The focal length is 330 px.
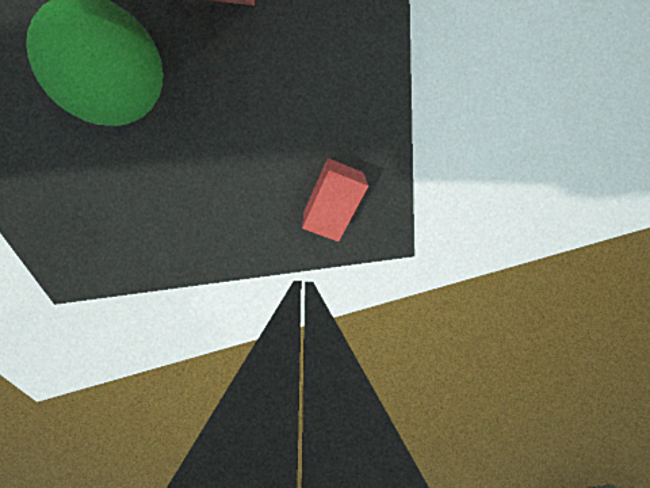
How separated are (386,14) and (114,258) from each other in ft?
0.82

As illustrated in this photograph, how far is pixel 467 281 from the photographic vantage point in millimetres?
1369

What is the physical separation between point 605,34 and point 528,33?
0.133 ft

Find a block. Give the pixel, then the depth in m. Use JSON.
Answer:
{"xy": [333, 199], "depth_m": 0.204}

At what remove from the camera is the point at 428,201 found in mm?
235

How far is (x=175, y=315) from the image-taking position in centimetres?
28.5

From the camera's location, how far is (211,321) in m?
0.29

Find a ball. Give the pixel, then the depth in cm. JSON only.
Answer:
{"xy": [95, 60], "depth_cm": 13.5}

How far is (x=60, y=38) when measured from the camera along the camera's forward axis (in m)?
0.13

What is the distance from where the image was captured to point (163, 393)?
172.9 centimetres

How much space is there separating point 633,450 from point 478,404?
105.5 centimetres

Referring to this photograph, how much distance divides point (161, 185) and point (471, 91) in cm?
20.4

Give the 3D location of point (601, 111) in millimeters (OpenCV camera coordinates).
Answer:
(163, -78, 208)

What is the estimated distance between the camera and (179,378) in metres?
1.67

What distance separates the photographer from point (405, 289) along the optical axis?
275mm

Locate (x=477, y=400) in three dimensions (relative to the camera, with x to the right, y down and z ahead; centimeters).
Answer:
(78.5, 81.3, 177.8)
